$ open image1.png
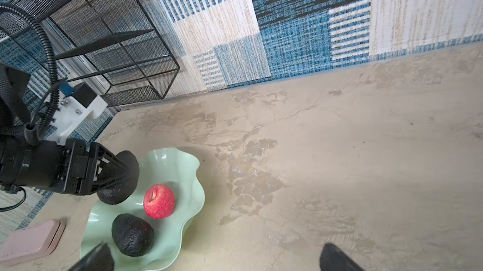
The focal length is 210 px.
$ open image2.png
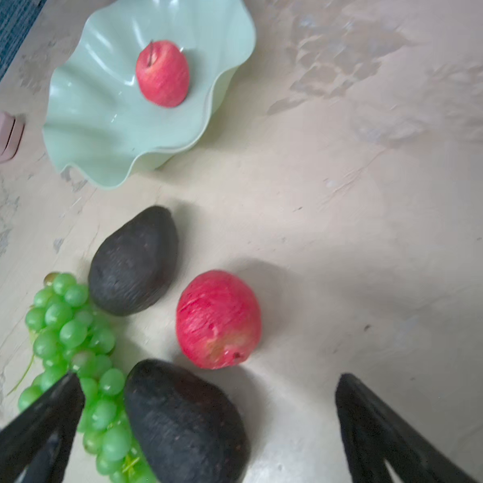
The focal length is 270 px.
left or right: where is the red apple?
Left

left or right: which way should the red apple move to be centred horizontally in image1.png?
Right

